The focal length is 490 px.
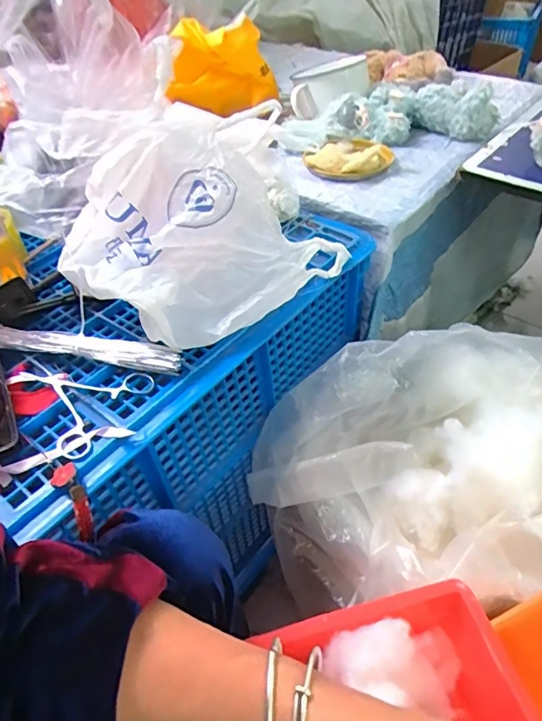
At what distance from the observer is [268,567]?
86.3 centimetres

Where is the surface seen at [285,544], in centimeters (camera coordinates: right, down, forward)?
(1.7, 22.2, 58.9)

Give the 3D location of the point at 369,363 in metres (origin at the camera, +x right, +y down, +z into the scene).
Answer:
(0.115, 0.003, 0.567)

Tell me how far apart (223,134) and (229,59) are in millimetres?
439

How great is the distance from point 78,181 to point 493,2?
2.349 m

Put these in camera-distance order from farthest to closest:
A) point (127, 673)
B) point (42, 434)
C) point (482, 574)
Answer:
point (482, 574)
point (42, 434)
point (127, 673)

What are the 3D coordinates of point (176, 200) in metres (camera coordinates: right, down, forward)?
(-0.101, -0.171, 0.522)

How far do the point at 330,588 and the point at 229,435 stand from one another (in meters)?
0.206

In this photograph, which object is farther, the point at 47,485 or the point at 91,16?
the point at 91,16

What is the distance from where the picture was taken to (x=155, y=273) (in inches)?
20.15

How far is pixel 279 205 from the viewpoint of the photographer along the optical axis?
26.15 inches

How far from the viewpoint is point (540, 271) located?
1377mm

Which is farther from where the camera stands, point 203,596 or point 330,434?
point 330,434

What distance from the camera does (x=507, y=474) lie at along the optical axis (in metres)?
0.545

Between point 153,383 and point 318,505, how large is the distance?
23.3cm

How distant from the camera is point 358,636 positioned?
15.92 inches

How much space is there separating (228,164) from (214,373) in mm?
218

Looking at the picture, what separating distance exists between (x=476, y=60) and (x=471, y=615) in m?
2.052

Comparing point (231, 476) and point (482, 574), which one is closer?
point (482, 574)

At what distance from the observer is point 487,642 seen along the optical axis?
0.423 metres

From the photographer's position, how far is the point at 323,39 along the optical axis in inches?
54.33

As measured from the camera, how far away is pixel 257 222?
1.712 feet

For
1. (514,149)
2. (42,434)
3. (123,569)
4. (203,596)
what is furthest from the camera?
(514,149)
